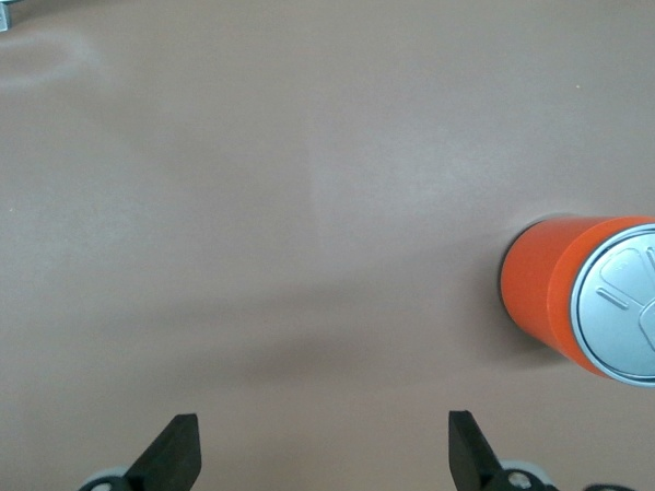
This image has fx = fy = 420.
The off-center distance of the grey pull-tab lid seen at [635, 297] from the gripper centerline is 30 centimeters right.
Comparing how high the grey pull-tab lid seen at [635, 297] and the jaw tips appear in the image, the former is higher.
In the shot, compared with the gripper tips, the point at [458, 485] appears lower.
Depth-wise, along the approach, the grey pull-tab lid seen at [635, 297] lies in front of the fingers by 26 centimeters.
